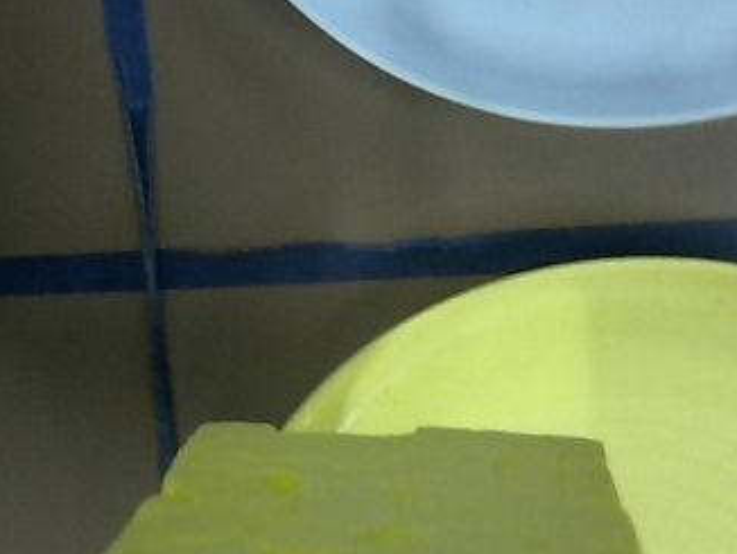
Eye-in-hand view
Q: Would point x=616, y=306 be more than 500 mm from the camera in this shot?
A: Nope.
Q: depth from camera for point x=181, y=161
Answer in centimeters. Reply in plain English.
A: Point x=181, y=161 lies at roughly 24.4 cm from the camera.
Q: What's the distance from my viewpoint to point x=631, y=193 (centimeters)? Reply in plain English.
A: In camera coordinates, point x=631, y=193 has a depth of 23.6 cm.
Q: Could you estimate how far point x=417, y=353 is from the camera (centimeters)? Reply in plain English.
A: Measured from the camera, point x=417, y=353 is 24.3 cm away.
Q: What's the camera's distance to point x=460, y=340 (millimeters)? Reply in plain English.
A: The distance between the lens and point x=460, y=340 is 242 mm.
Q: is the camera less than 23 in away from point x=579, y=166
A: Yep.
